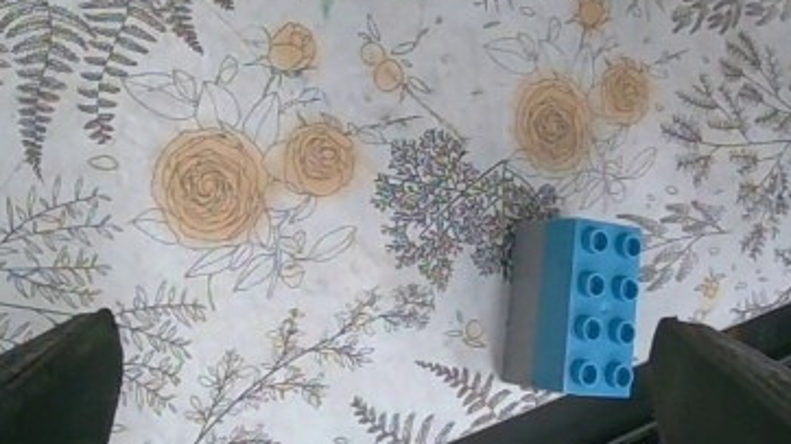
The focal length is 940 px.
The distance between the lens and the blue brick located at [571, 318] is 34.0 centimeters.
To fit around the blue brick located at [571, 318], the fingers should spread 4.8 centimeters.
